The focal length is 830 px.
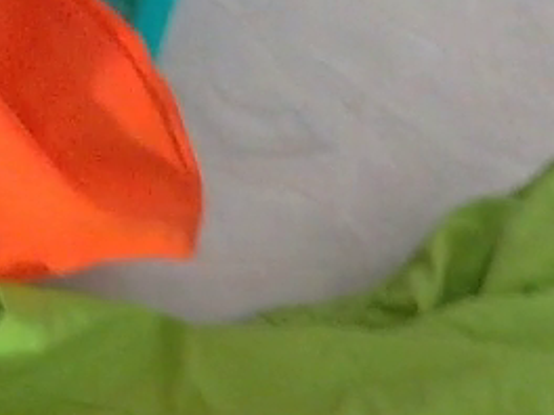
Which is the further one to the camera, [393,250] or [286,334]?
[393,250]

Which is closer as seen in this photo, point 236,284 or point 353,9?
point 236,284

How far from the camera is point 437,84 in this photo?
0.489 metres

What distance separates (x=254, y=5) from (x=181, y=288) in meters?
0.169

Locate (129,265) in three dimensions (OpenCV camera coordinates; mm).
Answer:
(-68, 27, 378)

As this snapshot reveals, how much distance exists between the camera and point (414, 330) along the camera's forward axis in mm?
321

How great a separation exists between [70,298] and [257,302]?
105mm

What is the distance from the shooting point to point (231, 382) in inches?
12.90

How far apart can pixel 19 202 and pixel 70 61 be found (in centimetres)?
4.9

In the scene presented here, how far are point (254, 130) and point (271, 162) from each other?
0.062 ft

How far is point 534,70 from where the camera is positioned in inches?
20.61

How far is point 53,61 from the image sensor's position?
267 mm

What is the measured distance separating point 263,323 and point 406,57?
0.628 feet

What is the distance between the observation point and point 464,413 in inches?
11.23

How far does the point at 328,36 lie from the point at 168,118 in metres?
0.197

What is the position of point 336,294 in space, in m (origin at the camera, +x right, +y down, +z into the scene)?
(0.030, 0.044, 0.414)

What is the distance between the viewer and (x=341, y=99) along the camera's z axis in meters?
0.458

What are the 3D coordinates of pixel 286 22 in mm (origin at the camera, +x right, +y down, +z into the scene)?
(5, -103, 462)

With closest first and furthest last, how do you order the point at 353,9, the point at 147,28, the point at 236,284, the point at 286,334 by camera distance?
the point at 147,28 → the point at 286,334 → the point at 236,284 → the point at 353,9

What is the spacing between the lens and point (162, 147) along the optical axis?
0.298m

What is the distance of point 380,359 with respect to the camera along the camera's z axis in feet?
1.018

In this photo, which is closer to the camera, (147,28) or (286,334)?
(147,28)

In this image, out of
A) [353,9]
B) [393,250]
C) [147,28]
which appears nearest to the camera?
[147,28]
